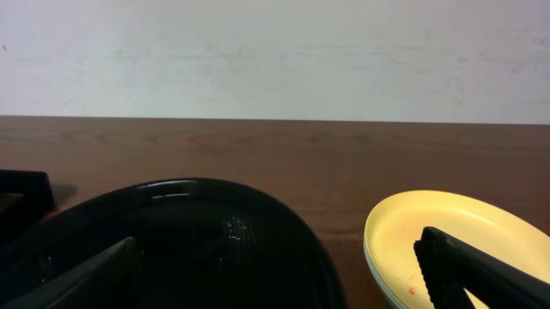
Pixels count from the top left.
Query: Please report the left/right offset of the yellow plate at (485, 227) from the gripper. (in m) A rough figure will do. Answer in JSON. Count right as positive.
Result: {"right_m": 0.24}
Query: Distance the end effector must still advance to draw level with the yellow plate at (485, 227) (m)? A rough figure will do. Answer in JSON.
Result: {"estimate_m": 0.18}
